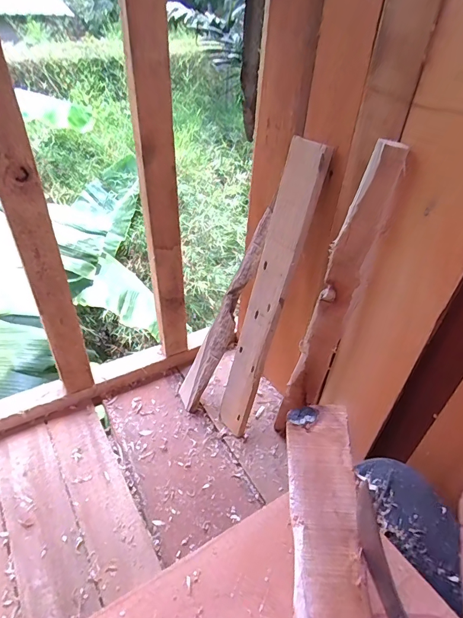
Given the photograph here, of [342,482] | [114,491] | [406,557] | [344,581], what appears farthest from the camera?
[114,491]

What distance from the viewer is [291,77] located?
19.34 inches

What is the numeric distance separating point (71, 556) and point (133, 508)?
0.333ft

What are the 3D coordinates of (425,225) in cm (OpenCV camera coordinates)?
(24.6, -10.7, 48.5)

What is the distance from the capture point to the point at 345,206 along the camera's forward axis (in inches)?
19.87

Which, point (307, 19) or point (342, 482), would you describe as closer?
point (342, 482)

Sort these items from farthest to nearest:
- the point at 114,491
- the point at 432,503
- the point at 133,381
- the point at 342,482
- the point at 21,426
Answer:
1. the point at 133,381
2. the point at 21,426
3. the point at 114,491
4. the point at 432,503
5. the point at 342,482

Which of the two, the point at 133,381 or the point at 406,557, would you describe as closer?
the point at 406,557

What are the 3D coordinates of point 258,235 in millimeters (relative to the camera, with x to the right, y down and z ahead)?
(42, -118, 609)

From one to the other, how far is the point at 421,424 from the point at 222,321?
0.370 m

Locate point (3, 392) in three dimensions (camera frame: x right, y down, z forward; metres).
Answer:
(-0.727, 0.267, 1.222)

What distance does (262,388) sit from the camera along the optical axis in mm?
810

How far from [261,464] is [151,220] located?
1.519ft

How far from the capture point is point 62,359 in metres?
0.669

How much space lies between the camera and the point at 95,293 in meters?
1.600

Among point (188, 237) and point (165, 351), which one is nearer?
point (165, 351)

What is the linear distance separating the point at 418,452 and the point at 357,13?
0.530 metres

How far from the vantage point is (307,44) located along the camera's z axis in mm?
450

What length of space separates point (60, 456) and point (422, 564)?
56.1 centimetres

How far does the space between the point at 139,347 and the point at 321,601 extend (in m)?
2.591

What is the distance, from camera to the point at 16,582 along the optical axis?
1.727 ft

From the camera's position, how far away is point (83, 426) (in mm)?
708

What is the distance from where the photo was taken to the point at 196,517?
2.011 feet
